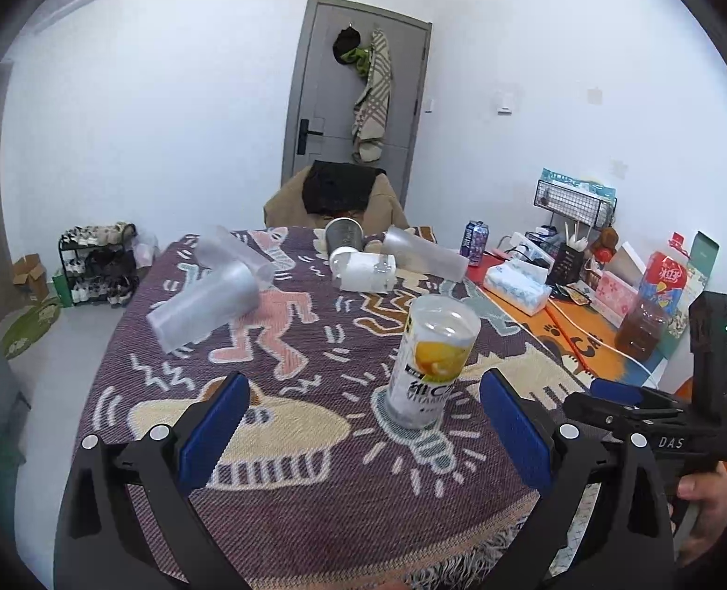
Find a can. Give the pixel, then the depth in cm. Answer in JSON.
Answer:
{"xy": [477, 236], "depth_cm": 69.1}

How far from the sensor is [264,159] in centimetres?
160.6

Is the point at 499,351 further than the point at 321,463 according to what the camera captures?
Yes

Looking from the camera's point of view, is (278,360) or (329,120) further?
(329,120)

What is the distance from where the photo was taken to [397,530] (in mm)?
178

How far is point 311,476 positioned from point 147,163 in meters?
1.983

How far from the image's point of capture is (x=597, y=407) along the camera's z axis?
12.8 centimetres

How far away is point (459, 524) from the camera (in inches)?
7.16

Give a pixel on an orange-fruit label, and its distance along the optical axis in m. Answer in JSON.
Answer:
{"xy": [431, 361], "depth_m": 0.225}

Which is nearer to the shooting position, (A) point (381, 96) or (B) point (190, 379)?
(B) point (190, 379)

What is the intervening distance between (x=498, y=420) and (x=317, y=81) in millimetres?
1959

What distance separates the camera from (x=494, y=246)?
1.277m

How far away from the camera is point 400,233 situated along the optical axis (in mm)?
612

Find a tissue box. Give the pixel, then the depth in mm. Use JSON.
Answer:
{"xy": [515, 284], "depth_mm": 555}

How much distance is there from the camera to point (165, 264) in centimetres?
47.3

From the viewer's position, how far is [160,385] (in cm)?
25.9

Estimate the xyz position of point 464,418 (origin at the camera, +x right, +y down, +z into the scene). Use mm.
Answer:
(116, 143, 296)

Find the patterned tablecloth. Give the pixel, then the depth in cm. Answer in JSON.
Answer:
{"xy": [316, 496], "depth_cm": 19.9}

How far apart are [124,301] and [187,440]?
2057mm

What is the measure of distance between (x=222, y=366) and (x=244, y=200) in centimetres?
166.5

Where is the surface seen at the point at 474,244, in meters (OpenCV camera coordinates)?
(0.288, -0.131, 0.702)
